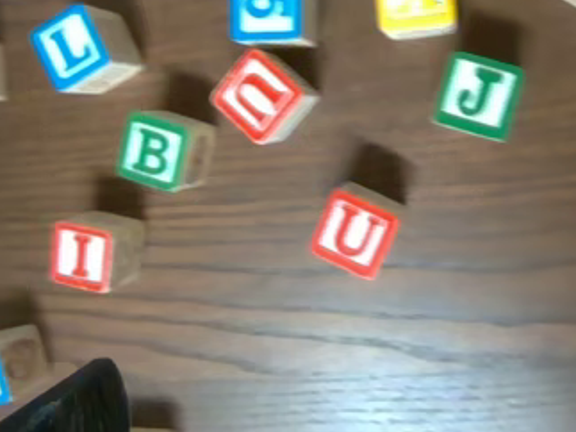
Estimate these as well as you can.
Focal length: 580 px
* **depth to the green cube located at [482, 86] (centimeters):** 23.0
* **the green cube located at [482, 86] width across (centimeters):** 3.0
